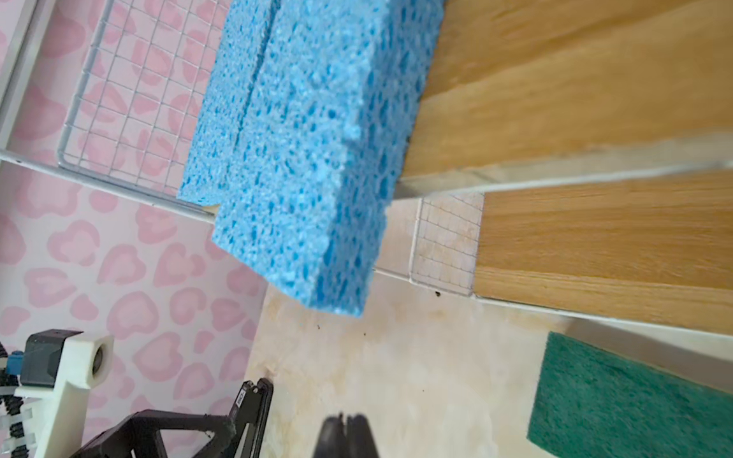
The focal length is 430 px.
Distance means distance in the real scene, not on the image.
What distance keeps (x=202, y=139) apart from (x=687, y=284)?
28.0cm

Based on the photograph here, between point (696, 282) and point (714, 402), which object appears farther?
point (696, 282)

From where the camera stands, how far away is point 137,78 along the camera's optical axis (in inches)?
24.16

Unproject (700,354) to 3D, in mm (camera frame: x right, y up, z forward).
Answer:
(188, -65, 260)

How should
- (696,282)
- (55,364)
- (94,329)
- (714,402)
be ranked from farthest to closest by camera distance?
1. (94,329)
2. (55,364)
3. (696,282)
4. (714,402)

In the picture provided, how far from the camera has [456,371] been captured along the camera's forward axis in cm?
38.3

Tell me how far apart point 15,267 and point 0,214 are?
0.07 metres

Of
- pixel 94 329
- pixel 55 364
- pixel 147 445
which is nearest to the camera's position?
pixel 55 364

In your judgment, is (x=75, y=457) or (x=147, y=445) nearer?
(x=75, y=457)

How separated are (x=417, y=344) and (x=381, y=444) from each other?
0.10 m

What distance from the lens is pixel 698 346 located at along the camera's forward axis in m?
0.26

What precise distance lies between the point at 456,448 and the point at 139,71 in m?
0.62

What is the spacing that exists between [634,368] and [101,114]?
2.209 ft

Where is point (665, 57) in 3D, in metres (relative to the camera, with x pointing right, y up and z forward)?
(0.042, 0.023, 0.061)

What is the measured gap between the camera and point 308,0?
13.2 centimetres

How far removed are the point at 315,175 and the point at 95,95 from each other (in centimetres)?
63.8

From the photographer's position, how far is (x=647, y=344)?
0.28 metres

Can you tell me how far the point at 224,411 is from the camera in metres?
0.76

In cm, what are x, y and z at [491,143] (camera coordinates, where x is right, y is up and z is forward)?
(2.3, 1.5, 8.2)

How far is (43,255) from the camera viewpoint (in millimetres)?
571

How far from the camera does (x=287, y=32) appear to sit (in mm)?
139

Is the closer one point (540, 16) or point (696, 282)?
point (540, 16)

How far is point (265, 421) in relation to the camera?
595 mm
